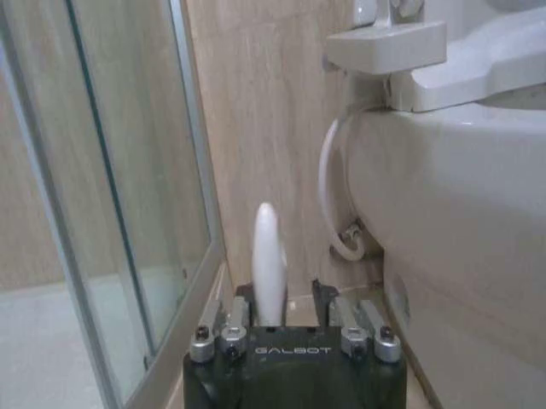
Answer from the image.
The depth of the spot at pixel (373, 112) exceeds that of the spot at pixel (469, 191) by 17.7 cm.
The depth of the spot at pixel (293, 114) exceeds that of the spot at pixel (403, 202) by 33.5 cm.
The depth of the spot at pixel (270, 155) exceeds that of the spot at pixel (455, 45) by 38.7 cm.
